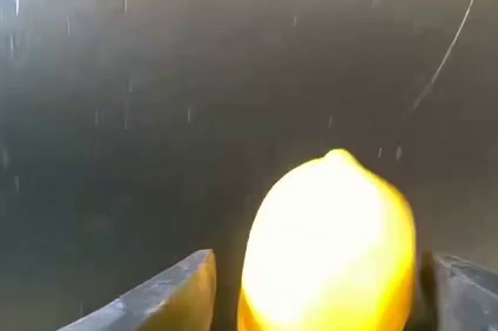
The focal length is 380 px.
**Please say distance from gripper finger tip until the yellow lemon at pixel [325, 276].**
13 mm

